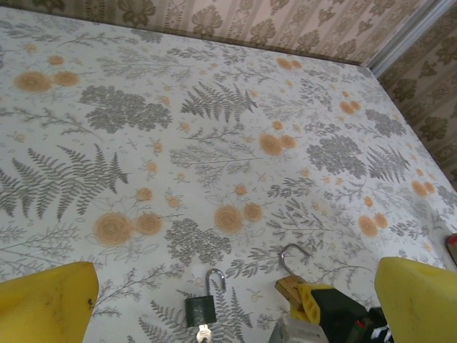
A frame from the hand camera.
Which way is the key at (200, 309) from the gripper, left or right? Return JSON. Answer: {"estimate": "left"}
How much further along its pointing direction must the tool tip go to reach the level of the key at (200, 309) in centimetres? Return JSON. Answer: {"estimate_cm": 13.5}
